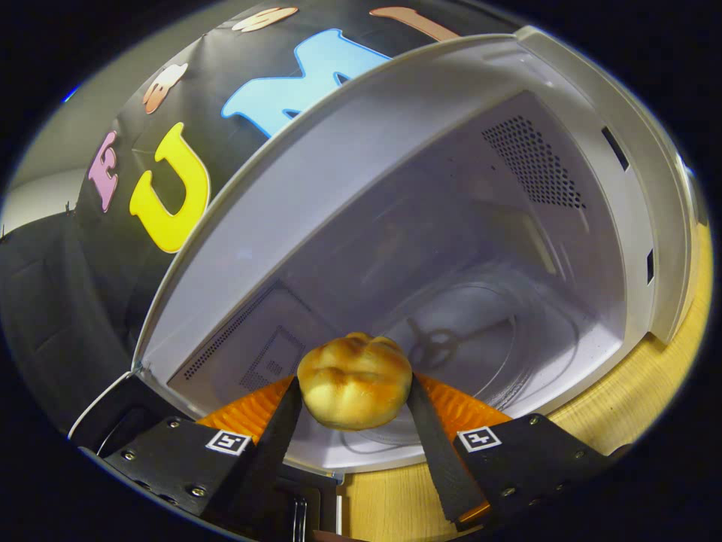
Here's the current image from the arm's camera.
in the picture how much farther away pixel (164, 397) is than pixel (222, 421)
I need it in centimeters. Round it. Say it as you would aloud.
two centimetres
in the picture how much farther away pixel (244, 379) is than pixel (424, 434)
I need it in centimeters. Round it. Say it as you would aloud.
nine centimetres
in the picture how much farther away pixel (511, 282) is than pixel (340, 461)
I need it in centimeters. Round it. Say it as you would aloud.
eight centimetres
